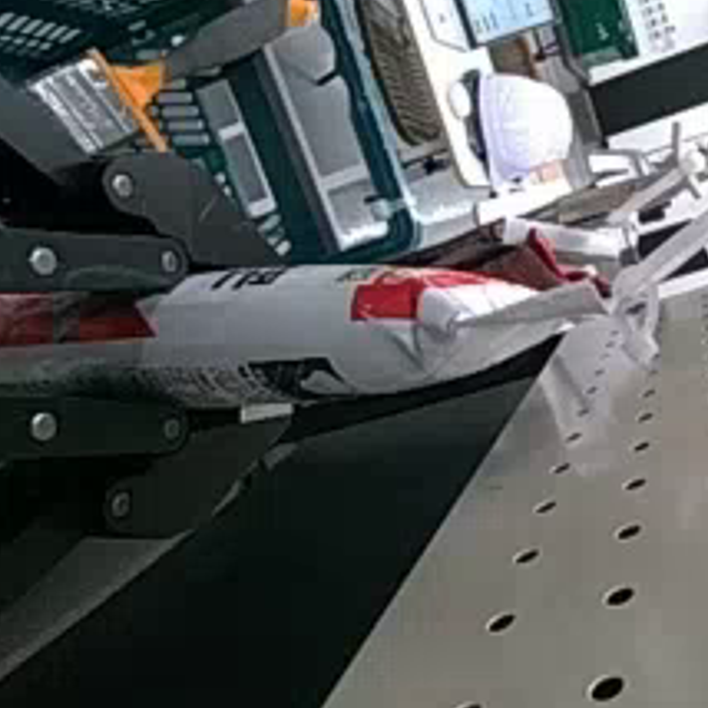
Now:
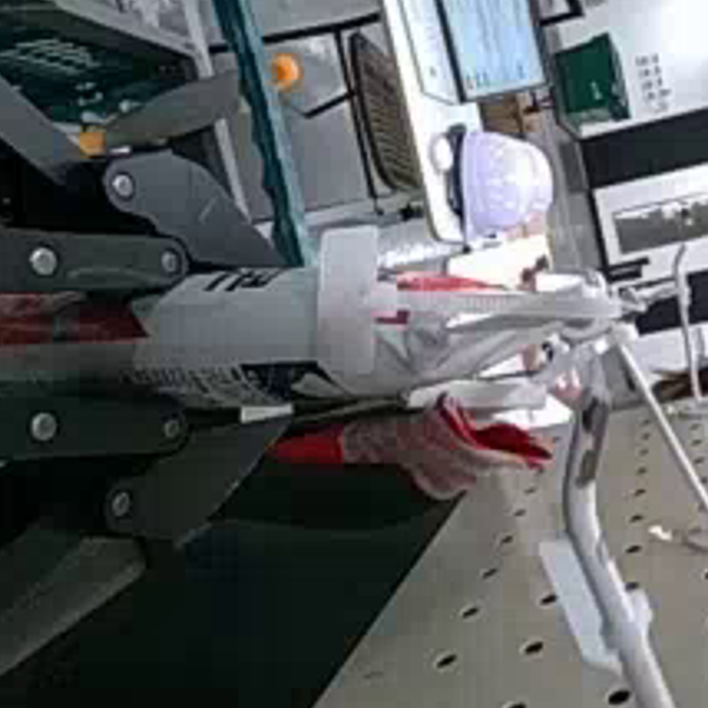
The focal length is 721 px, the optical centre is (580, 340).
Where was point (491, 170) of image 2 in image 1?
[509, 113]
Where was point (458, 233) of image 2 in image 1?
[484, 178]
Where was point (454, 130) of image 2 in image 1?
[469, 76]
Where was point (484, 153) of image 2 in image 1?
[501, 96]
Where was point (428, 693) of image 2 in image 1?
[552, 488]
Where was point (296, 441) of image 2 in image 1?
hidden
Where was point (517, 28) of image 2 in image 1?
out of view
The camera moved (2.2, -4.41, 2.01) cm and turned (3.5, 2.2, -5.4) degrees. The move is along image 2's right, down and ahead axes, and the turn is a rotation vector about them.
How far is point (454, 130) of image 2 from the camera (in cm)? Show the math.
Match in image 1: (469, 76)
Lens distortion: small
Without the rotation = (469, 76) rotated by (-3.5, -2.2, 5.4) degrees = (466, 113)
Shift in y = 113 − 130 = -17 px
Pixels from centre = 113 − 340 = -227 px
Depth = (focal length × move down − pixels from centre × move ahead) / shift = (721 × (-4.41) − (-227) × 2.01) / (-17) = (-3179.61 − (-456.27)) / (-17) = -2723.34 / (-17) = 160.2 cm
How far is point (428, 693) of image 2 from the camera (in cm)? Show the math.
Match in image 1: (552, 488)
Lens distortion: small
Without the rotation = (552, 488) rotated by (-3.5, -2.2, 5.4) degrees = (507, 530)
Shift in y = 530 − 693 = -163 px
Pixels from centre = 530 − 340 = 190 px
Depth = (focal length × move down − pixels from centre × move ahead) / shift = (721 × (-4.41) − 190 × 2.01) / (-163) = (-3179.61 − 381.9) / (-163) = -3561.51 / (-163) = 21.8 cm
